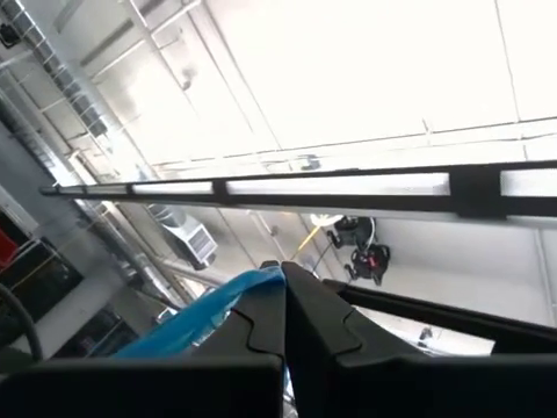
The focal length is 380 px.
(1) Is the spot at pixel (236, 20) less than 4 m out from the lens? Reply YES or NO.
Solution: YES
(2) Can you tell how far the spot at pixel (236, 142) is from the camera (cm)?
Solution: approx. 294.3 cm
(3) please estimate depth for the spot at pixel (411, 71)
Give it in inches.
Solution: approx. 73.9 in
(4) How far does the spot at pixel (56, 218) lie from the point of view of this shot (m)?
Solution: approx. 4.276 m
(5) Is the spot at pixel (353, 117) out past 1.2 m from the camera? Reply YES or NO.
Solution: YES
